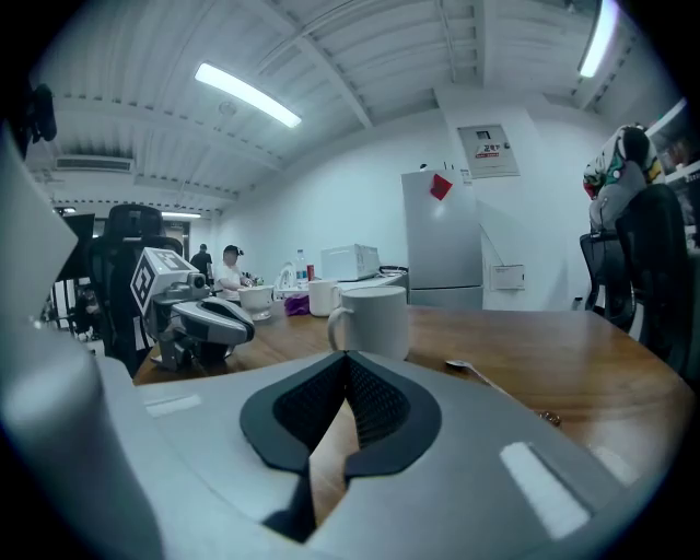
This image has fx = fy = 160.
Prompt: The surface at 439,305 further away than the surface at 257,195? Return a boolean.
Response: false

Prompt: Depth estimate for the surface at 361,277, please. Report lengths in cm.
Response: 113 centimeters

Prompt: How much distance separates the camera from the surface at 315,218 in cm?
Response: 204 centimeters

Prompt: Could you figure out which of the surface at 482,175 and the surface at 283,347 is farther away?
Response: the surface at 482,175

